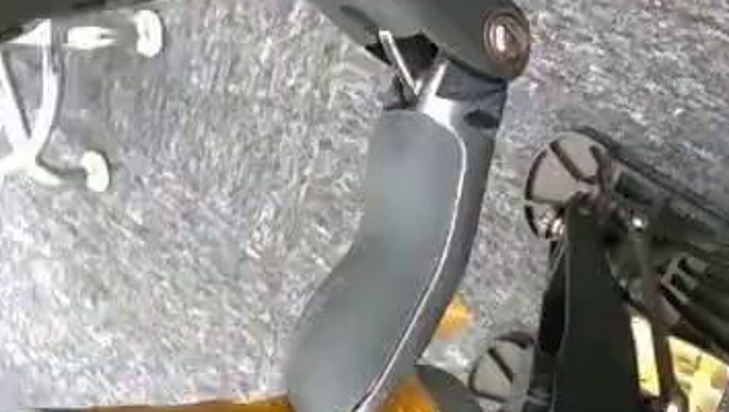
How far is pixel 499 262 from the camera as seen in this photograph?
74.4 centimetres

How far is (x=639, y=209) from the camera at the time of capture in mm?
619

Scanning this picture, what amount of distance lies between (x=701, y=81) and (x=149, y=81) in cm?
59.1

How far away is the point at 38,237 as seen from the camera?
1.159 metres

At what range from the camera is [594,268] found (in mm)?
526

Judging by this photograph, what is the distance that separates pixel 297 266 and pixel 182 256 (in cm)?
16.6

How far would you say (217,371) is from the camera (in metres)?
1.016

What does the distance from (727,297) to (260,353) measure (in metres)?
0.522

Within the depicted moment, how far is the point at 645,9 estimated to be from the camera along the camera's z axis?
2.001 ft

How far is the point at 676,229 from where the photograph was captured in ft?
2.023

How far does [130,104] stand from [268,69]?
209 mm

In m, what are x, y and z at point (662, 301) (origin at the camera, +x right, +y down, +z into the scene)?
(0.218, 0.070, 0.625)

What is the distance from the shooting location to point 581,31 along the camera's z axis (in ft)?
2.118

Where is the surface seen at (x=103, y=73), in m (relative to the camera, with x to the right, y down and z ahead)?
(-0.281, -0.147, 1.006)

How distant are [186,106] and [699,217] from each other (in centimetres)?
54.9

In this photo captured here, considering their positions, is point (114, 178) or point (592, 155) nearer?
point (592, 155)

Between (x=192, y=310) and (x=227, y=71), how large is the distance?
0.923 ft

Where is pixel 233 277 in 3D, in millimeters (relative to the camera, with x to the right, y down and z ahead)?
(-134, 74, 961)

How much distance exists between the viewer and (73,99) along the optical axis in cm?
105.1
